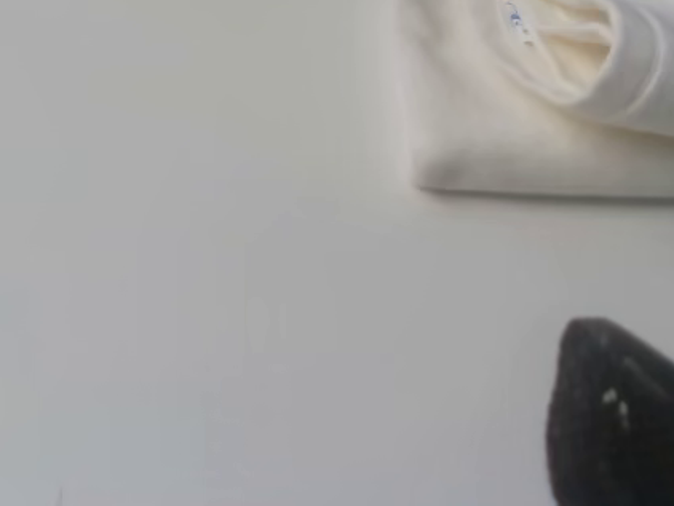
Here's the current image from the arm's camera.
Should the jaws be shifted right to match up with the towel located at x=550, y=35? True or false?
True
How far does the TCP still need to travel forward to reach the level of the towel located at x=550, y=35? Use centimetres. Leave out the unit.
33.1
